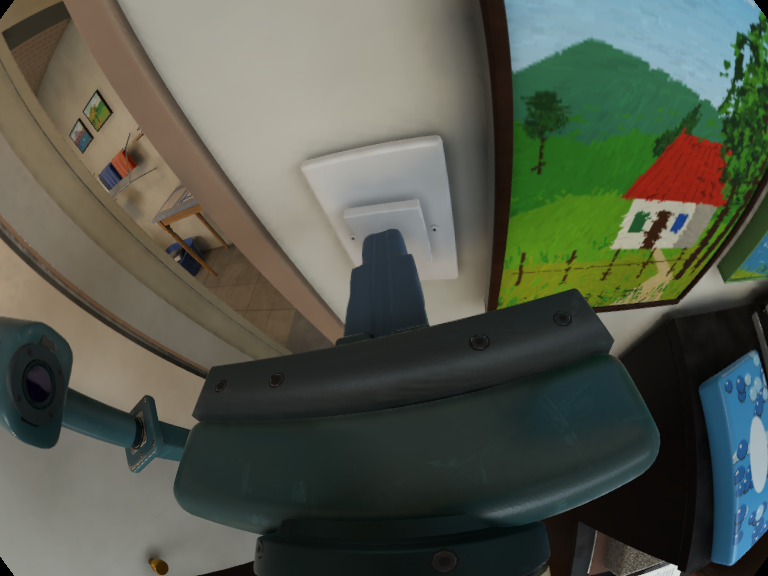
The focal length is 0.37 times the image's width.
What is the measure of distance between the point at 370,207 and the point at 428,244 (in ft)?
0.153

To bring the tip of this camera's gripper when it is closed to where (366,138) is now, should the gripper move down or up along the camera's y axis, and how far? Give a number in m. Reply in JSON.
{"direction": "up", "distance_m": 0.056}

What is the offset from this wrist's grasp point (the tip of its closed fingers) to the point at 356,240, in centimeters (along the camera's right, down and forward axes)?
(-2.0, -1.0, 3.8)

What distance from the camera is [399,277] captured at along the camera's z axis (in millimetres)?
108

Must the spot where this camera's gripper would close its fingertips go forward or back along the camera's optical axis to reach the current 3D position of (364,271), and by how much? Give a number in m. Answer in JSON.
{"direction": "back", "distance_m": 0.034}

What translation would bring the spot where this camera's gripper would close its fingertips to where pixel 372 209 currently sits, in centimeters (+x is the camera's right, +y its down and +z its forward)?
(-0.7, -2.2, 0.2)

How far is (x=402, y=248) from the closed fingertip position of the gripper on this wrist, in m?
0.024

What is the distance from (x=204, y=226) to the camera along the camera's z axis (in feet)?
7.728

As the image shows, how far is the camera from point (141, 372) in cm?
53.4

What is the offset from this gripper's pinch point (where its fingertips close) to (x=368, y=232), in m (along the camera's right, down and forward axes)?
(-0.011, -0.012, 0.019)

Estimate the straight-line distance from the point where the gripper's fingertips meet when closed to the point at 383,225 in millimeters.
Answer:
19

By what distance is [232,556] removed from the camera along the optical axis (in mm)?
508

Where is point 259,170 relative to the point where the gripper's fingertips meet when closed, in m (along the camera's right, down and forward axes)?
(-0.078, -0.051, 0.002)

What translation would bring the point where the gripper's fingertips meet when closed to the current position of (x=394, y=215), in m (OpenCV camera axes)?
(0.005, -0.018, 0.002)

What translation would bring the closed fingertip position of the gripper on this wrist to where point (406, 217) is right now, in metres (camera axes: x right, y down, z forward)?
(0.011, -0.017, 0.003)

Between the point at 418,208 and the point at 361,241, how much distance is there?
5.0 centimetres

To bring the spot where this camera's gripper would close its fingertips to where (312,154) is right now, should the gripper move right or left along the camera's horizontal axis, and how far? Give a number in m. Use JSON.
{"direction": "left", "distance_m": 0.041}

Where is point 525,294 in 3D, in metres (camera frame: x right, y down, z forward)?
(0.112, 0.005, 0.204)

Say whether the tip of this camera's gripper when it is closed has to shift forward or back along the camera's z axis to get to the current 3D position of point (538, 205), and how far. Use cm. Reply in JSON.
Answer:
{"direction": "back", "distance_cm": 2.0}

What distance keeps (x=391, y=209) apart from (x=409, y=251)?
0.140ft
